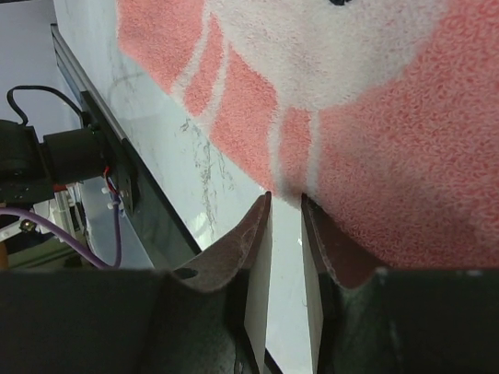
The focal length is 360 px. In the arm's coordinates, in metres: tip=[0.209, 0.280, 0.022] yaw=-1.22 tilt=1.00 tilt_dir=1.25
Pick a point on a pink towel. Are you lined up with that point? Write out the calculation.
Pink towel: at (394, 76)
Going straight down, the gripper lands at: (311, 194)
Gap right in the image ≈ 0.039 m
Gap up in the image ≈ 0.054 m
Image right, in the arm's axes = (cos(yaw), sin(yaw)) = (cos(-1.22), sin(-1.22)) = (0.344, -0.939)
Image up, in the arm's axes = (-sin(yaw), cos(yaw)) = (0.939, 0.344)
Move = gap right · image right + gap up · image up = 0.039 · (0.344, -0.939) + 0.054 · (0.939, 0.344) = (0.064, -0.018) m
Target = tip + move = (0.209, 0.280) + (0.064, -0.018) = (0.273, 0.262) m
Distance to move = √(0.064² + (-0.018)²) = 0.066 m
Lined up (within 0.02 m)? 0.066 ≥ 0.02, so no
